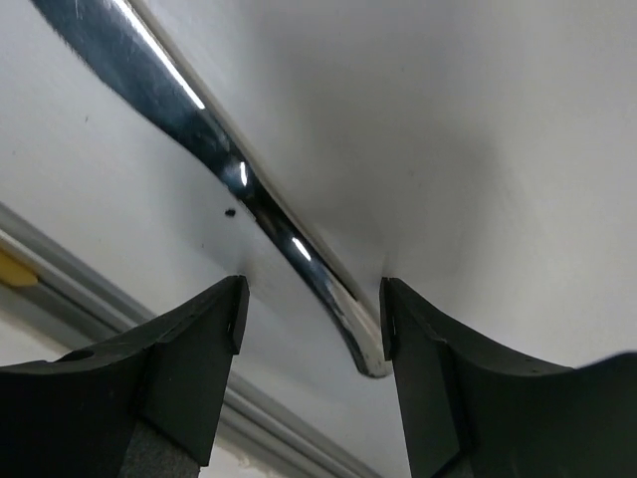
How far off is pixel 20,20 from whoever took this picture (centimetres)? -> 10.1 centimetres
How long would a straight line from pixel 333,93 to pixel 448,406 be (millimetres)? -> 83 millimetres
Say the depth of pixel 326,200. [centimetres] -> 12.9 centimetres
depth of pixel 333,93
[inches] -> 4.3 inches
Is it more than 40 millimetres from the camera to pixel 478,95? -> Yes
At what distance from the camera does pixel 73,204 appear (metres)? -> 0.133 metres
